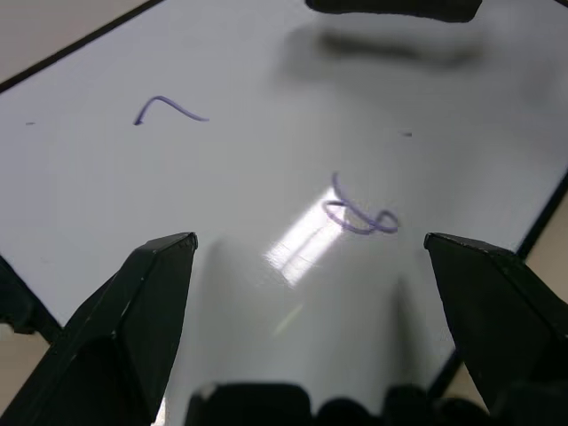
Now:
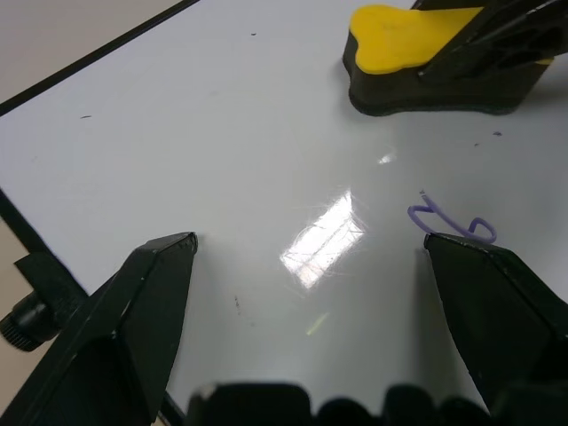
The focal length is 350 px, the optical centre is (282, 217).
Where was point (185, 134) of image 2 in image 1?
[126, 140]
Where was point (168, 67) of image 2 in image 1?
[112, 78]
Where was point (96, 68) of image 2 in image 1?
[43, 79]
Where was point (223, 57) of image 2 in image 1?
[164, 67]
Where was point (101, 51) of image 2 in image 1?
[49, 62]
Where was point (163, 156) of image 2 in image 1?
[104, 160]
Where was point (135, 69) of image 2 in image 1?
[81, 79]
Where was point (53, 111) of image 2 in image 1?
[1, 119]
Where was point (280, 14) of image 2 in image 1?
[219, 26]
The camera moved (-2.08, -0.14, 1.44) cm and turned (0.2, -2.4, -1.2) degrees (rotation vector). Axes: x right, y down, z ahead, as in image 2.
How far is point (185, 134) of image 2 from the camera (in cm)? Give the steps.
Match in image 1: (126, 140)
Lens distortion: small
Corrected for the turn = (126, 140) rotated by (-0.2, 2.4, 1.2) degrees = (145, 140)
Parallax in x = 145 - 185 = -40 px
Pixels from centre = 145 - 282 = -137 px
Depth = (focal length * move right - pixels from centre * move ahead) / parallax = (350 * (-2.08) - (-137) * 1.44) / (-40) = (-728 - (-197.28)) / (-40) = -530.72 / (-40) = 13.3 cm
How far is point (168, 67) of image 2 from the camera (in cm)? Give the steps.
Match in image 1: (112, 78)
Lens distortion: small
Corrected for the turn = (112, 78) rotated by (-0.2, 2.4, 1.2) degrees = (133, 79)
Parallax in x = 133 - 168 = -35 px
Pixels from centre = 133 - 282 = -149 px
Depth = (focal length * move right - pixels from centre * move ahead) / parallax = (350 * (-2.08) - (-149) * 1.44) / (-35) = (-728 - (-214.56)) / (-35) = -513.44 / (-35) = 14.7 cm
